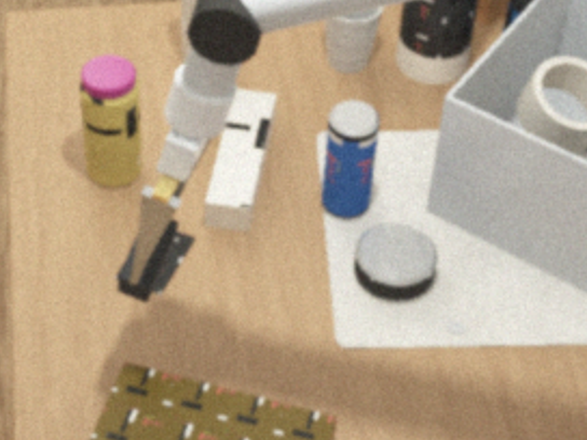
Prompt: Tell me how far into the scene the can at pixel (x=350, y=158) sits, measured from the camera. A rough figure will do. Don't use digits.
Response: one hundred forty-four centimetres

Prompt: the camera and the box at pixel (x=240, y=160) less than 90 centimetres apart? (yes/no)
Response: no

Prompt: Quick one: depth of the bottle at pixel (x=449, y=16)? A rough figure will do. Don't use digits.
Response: one hundred sixty centimetres

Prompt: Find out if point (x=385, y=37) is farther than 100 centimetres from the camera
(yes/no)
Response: yes

